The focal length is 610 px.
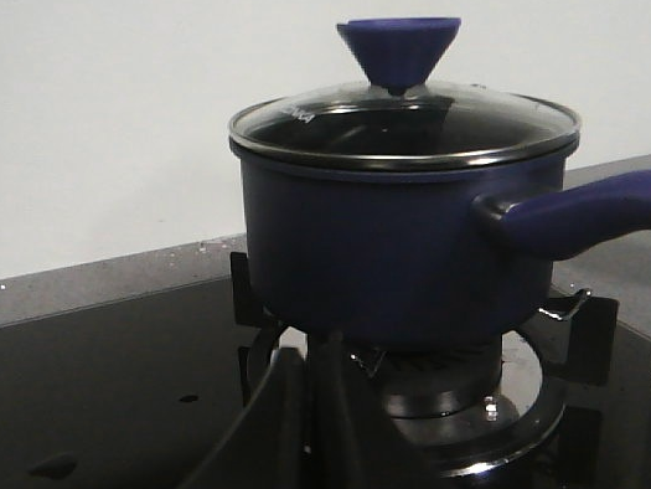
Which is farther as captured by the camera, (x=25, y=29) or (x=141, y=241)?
(x=141, y=241)

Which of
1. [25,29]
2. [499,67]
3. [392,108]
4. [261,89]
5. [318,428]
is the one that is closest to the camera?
[318,428]

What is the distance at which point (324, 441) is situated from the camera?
0.088 m

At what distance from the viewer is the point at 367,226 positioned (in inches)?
9.64

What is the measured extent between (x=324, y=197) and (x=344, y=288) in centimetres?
4.1

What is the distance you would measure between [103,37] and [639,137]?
0.629 m

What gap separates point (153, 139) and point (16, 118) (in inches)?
4.07

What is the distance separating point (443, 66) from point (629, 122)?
28.4cm

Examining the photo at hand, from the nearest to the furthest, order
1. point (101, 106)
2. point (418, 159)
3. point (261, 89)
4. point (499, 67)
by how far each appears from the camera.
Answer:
point (418, 159) → point (101, 106) → point (261, 89) → point (499, 67)

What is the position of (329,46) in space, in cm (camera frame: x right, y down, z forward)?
(0.3, -18.0, 54.7)

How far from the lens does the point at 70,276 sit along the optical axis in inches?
19.41

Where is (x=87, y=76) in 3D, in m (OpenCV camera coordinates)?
(-0.188, -0.132, 0.472)

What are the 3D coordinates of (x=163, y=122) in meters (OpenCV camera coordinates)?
(-0.138, -0.103, 0.509)

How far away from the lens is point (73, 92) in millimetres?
471

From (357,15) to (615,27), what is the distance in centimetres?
32.2

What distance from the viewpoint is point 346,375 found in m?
0.096

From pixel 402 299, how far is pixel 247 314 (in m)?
0.157

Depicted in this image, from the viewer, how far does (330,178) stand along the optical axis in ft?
0.785

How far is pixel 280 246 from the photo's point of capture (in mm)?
274

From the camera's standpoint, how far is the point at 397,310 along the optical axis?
25.6 centimetres

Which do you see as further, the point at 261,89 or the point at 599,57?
the point at 599,57

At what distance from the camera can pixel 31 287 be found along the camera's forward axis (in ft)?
1.559

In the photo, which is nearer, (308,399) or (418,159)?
(308,399)
